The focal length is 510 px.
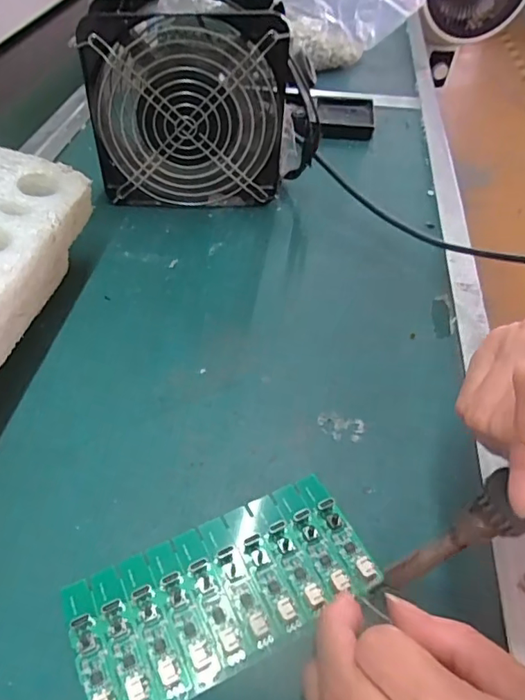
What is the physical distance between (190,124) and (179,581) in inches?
12.53

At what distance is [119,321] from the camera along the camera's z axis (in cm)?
34.4

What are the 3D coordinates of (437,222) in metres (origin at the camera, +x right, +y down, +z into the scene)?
(0.144, -0.107, 0.444)

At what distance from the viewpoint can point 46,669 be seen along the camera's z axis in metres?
0.208

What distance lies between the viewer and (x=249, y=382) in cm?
31.6

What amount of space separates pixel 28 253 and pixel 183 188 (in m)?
0.188

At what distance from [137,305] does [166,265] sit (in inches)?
1.85

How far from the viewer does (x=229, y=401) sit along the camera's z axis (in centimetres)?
30.7

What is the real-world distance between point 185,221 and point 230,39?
0.461 feet

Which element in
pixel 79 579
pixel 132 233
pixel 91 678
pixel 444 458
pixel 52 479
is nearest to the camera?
pixel 91 678

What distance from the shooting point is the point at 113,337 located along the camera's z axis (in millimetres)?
332

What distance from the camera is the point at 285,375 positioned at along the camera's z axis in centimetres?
32.2

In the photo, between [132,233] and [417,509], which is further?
[132,233]

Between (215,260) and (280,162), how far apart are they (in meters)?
0.110

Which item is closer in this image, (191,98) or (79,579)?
(79,579)

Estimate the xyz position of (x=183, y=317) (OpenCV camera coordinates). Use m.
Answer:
(-0.056, -0.023, 0.351)

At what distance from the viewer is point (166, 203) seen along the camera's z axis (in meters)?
0.436

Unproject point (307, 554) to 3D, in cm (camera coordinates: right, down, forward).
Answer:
(2.0, 9.7, 25.0)

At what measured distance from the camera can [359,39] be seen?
2.118 ft

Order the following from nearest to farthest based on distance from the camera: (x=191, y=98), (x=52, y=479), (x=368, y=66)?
(x=52, y=479)
(x=191, y=98)
(x=368, y=66)

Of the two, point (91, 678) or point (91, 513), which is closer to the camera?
point (91, 678)

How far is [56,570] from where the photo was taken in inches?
9.18

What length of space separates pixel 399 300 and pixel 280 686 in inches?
10.02
